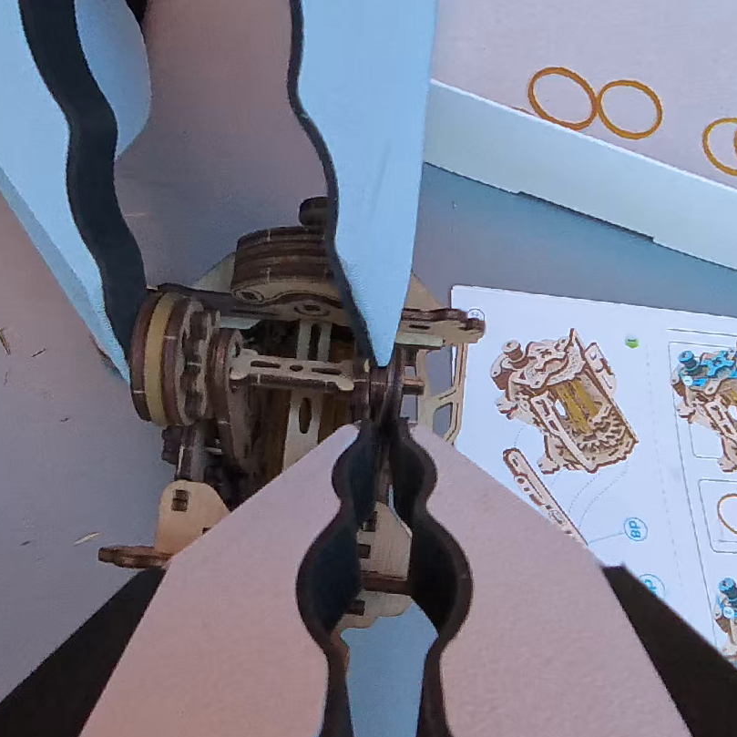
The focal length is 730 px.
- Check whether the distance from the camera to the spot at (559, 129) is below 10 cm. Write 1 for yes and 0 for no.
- 0
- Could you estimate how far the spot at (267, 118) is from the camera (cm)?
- 27.5 cm from the camera.
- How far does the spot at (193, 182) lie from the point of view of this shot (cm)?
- Its depth is about 25.9 cm.
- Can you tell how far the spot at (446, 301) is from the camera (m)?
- I'd say 0.255 m.
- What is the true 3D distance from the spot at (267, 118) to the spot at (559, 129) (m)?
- Close to 0.100 m.
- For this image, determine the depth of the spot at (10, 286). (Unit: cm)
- I'd say 23.3 cm.
